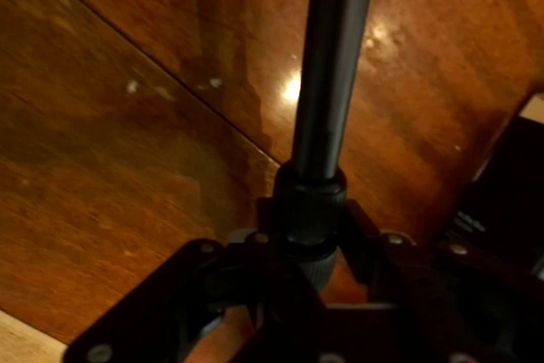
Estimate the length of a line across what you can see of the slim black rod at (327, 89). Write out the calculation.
True size ~ 1.7 cm
Opposite edges: (300, 86), (351, 92)
Size in the image = sqrt((351 - 300)**2 + (92 - 86)**2) = 51 px
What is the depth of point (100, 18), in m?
0.159
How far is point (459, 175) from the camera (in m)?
0.246
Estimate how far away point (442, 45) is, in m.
0.202
